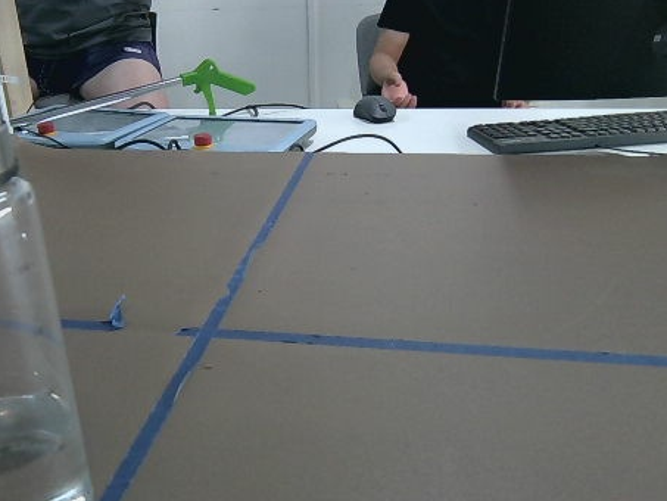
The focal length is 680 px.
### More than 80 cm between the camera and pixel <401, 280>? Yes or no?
no

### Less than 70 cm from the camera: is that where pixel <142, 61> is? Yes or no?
no

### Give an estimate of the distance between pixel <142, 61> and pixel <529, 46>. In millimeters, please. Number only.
1174

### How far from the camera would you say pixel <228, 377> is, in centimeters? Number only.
37.3

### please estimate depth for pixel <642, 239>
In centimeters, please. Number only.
54.5

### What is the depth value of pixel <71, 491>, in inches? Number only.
10.5

